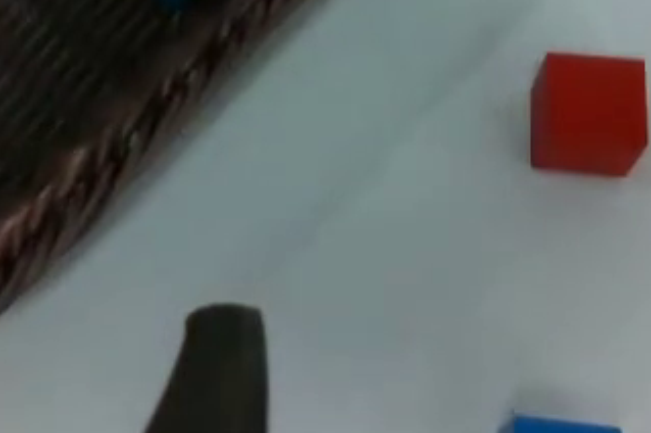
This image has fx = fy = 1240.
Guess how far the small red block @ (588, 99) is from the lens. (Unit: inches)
Somewhere near 15 in.
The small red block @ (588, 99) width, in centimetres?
Maybe 3 cm.
